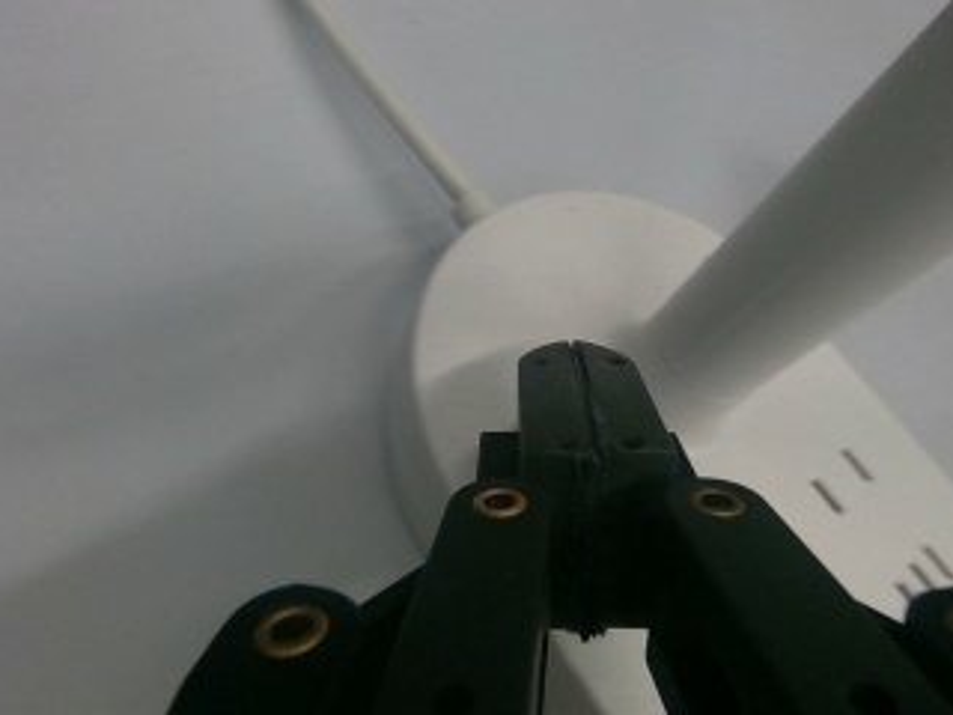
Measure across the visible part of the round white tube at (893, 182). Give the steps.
Actual span ≈ 2.1 cm
Edges: (846, 113), (944, 256)
Span in the image = √((944 − 846)² + (256 − 113)²) = 173 px
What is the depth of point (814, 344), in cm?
9.7
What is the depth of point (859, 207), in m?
0.076
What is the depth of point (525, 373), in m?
0.093
